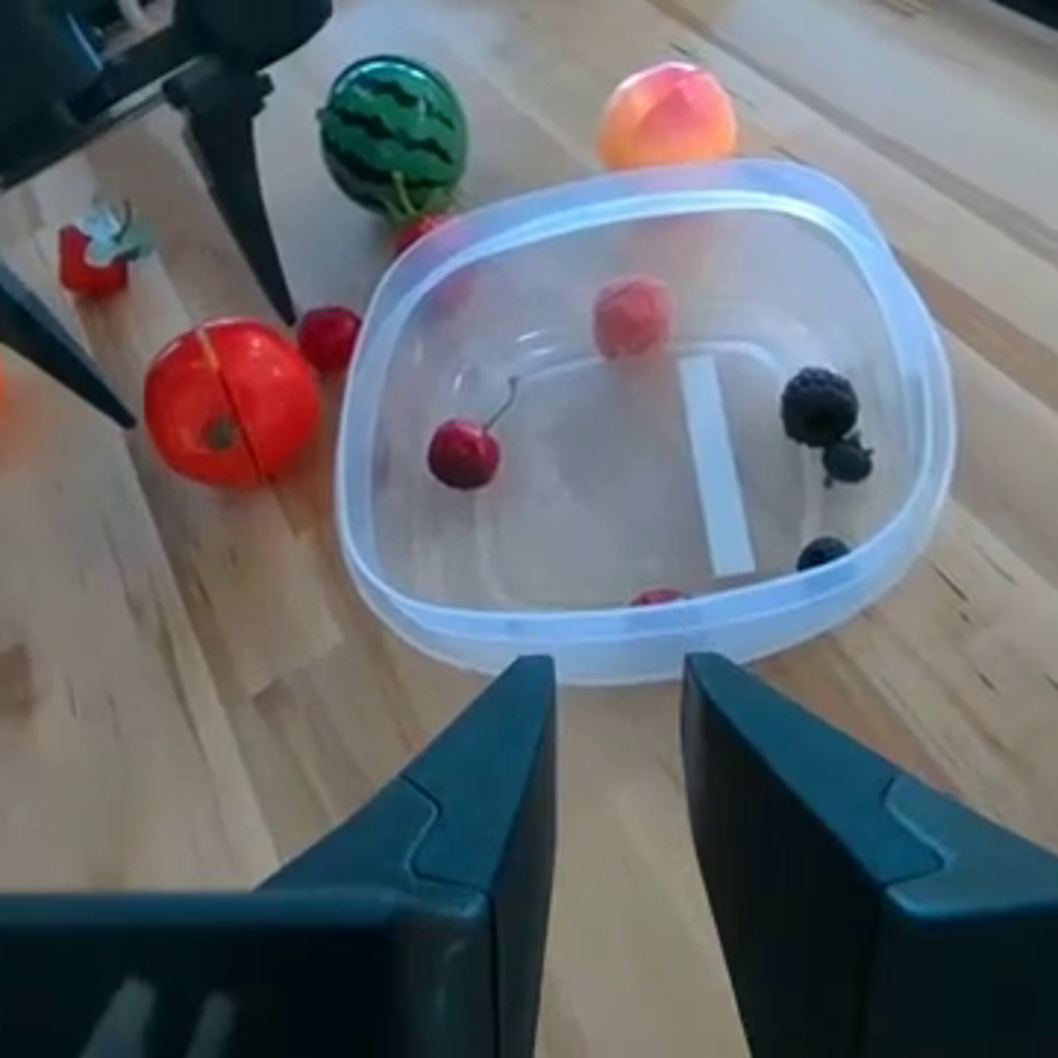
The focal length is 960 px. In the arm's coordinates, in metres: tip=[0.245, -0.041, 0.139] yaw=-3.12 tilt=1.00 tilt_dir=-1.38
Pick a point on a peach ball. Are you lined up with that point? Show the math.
Peach ball: pixel (668, 116)
Where the gripper would land if lowered vertically: (750, 970)
Offset right in the image ~ 0.007 m, ignoring height (the point only appears left of the landing spot because of the viewpoint)
Offset up in the image ~ 0.292 m
Image right, in the arm's axes = (cos(yaw), sin(yaw)) = (cos(-3.12), sin(-3.12)) = (-1.000, -0.022)
Image up, in the arm's axes = (-sin(yaw), cos(yaw)) = (0.022, -1.000)
Move = offset right * image right + offset up * image up = 0.007 * (-1.000, -0.022) + 0.292 * (0.022, -1.000) = (-0.001, -0.292) m
Target = tip + move = (0.245, -0.041) + (-0.001, -0.292) = (0.244, -0.333) m
Length of the move = sqrt((-0.001)**2 + (-0.292)**2) = 0.292 m
Lined up (within 0.02 m)? 0.292 >= 0.02, so no
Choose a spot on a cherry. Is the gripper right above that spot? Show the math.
Cherry: pixel (459, 451)
Where the gripper would land if lowered vertically: (750, 970)
Offset right in the image ~ -0.076 m
Offset up in the image ~ 0.160 m
Image right, in the arm's axes = (cos(yaw), sin(yaw)) = (cos(-3.12), sin(-3.12)) = (-1.000, -0.022)
Image up, in the arm's axes = (-sin(yaw), cos(yaw)) = (0.022, -1.000)
Move = offset right * image right + offset up * image up = -0.076 * (-1.000, -0.022) + 0.160 * (0.022, -1.000) = (0.080, -0.158) m
Target = tip + move = (0.245, -0.041) + (0.080, -0.158) = (0.325, -0.199) m
Length of the move = sqrt(0.080**2 + (-0.158)**2) = 0.177 m
Lined up (within 0.02 m)? 0.177 >= 0.02, so no
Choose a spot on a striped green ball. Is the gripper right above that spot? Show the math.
Striped green ball: pixel (389, 130)
Where the gripper would land if lowered vertically: (750, 970)
Offset right in the image ~ -0.101 m
Offset up in the image ~ 0.299 m
Image right, in the arm's axes = (cos(yaw), sin(yaw)) = (cos(-3.12), sin(-3.12)) = (-1.000, -0.022)
Image up, in the arm's axes = (-sin(yaw), cos(yaw)) = (0.022, -1.000)
Move = offset right * image right + offset up * image up = -0.101 * (-1.000, -0.022) + 0.299 * (0.022, -1.000) = (0.108, -0.297) m
Target = tip + move = (0.245, -0.041) + (0.108, -0.297) = (0.353, -0.338) m
Length of the move = sqrt(0.108**2 + (-0.297)**2) = 0.316 m
Lined up (within 0.02 m)? 0.316 >= 0.02, so no
